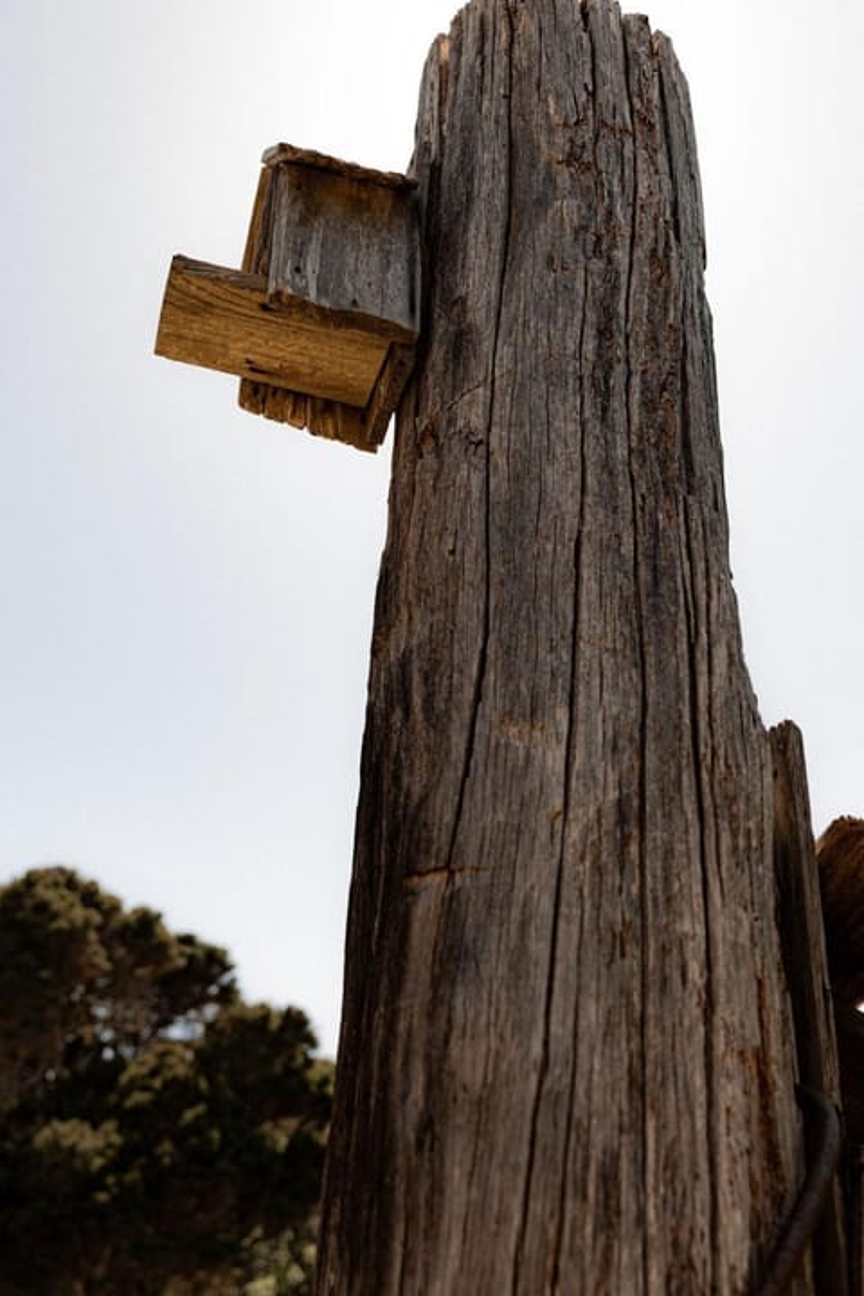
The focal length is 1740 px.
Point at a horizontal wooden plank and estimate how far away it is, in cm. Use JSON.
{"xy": [261, 335], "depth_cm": 130.3}
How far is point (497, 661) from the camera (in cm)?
108.2
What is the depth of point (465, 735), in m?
1.066
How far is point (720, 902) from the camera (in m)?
1.023
